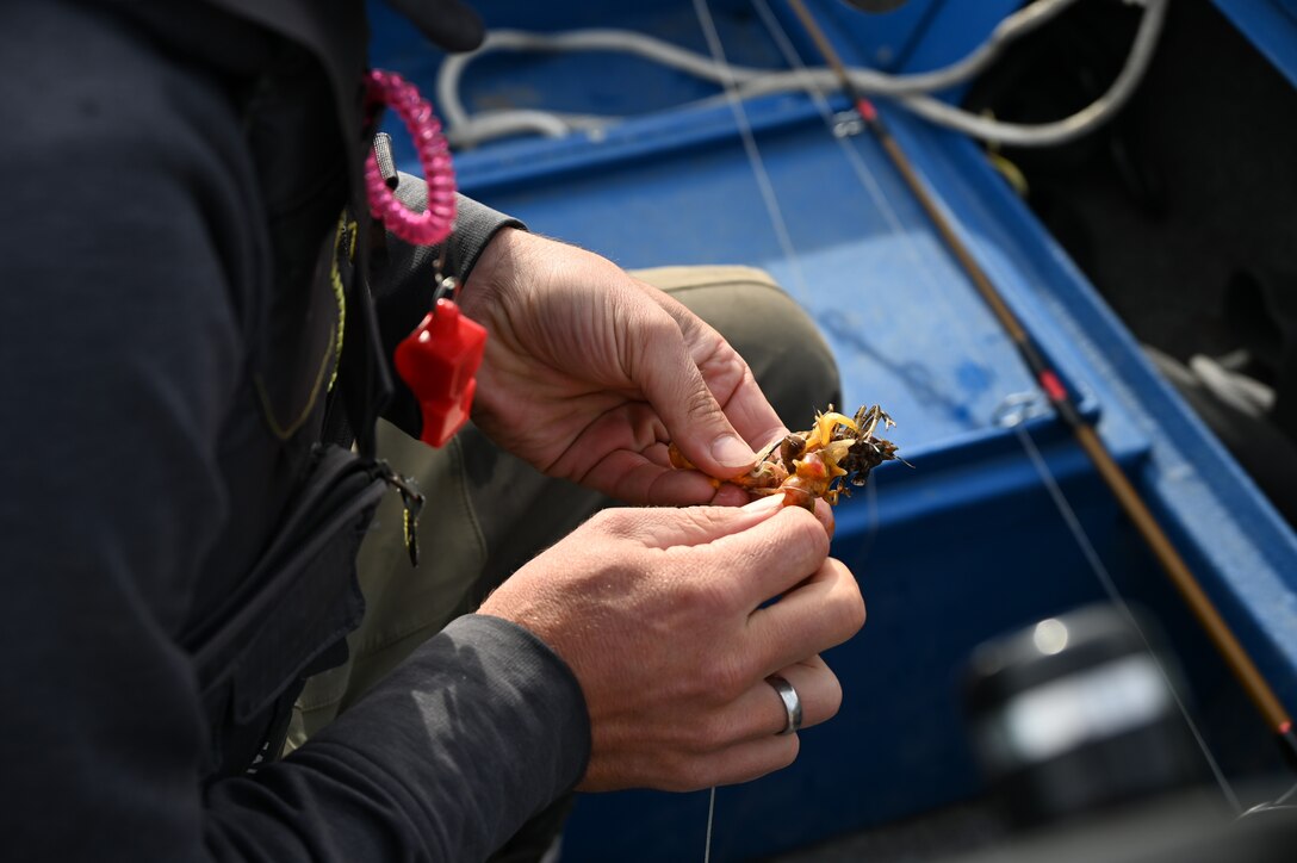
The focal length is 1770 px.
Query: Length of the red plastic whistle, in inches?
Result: 2.0
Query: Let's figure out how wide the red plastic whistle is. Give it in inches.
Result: 1.1
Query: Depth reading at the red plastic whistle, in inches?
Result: 23.8
